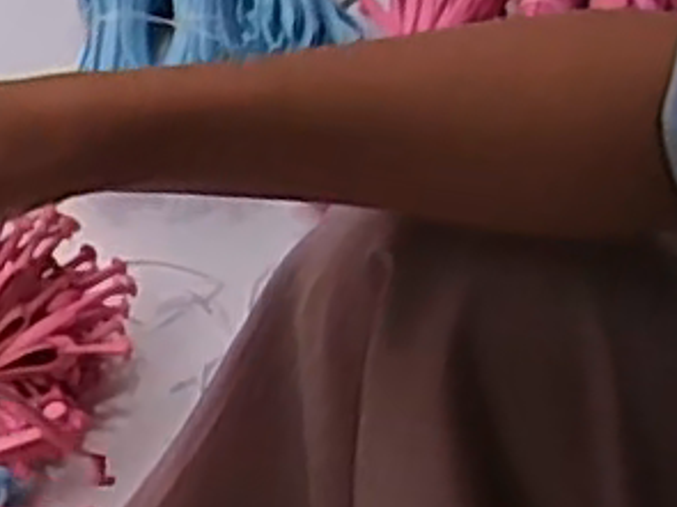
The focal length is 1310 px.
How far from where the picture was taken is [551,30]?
383 millimetres

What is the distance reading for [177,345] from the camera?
0.808m

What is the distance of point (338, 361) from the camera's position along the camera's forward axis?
44.5cm

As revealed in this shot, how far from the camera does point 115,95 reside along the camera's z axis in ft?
1.124

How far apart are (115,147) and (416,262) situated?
103 mm

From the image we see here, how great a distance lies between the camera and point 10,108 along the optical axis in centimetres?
33.0

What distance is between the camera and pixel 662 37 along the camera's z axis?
1.278ft

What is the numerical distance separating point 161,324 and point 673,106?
49.3 cm

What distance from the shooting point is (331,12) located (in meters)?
0.904

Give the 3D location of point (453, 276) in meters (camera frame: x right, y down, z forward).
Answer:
(0.033, 0.007, 0.389)

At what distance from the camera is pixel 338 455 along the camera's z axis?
1.530ft

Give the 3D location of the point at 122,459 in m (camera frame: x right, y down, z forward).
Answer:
(-0.129, 0.123, 0.768)

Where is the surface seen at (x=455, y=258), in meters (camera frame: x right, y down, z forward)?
(0.033, 0.001, 0.388)

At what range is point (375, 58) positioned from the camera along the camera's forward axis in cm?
38.0
